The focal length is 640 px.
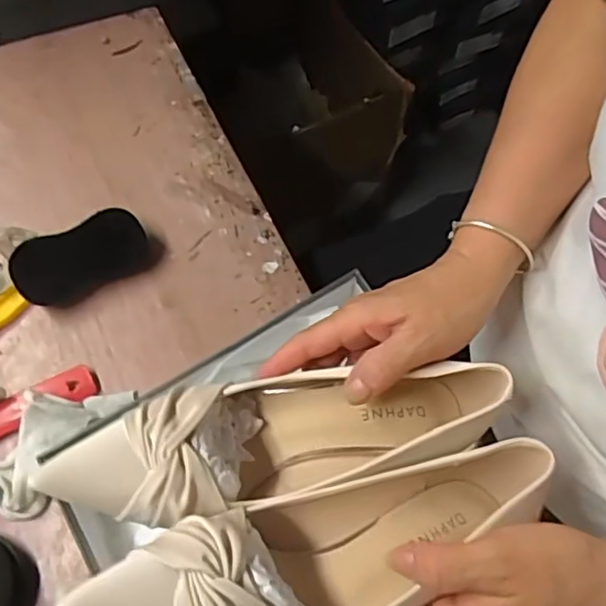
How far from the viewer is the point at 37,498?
1.818ft

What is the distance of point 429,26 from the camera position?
114.4cm

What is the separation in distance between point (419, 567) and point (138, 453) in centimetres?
14.7

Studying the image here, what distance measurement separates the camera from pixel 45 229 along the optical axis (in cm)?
66.5

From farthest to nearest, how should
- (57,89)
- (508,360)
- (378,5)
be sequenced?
(378,5) > (57,89) > (508,360)

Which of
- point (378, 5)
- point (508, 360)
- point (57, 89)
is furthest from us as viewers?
point (378, 5)

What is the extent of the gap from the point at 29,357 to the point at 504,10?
40.68 inches

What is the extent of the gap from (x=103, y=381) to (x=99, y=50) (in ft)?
1.297

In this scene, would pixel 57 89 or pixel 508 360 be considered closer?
pixel 508 360

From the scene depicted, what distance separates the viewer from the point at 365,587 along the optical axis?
0.328 m

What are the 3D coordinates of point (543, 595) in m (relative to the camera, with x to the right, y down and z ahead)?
(0.109, 0.133, 0.290)

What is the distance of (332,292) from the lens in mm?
546

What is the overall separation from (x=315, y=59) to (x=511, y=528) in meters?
1.247

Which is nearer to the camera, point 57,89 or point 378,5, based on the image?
point 57,89

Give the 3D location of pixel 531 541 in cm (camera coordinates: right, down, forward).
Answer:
(11.0, 11.4, 30.5)

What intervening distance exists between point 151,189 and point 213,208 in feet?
0.229

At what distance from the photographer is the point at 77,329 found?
619 mm

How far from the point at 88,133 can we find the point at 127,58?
4.34 inches

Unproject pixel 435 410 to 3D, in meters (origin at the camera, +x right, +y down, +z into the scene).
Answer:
(0.080, 0.064, 0.383)

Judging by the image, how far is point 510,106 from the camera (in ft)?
1.267

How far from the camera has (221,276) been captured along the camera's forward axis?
642 mm

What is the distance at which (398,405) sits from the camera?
15.06 inches
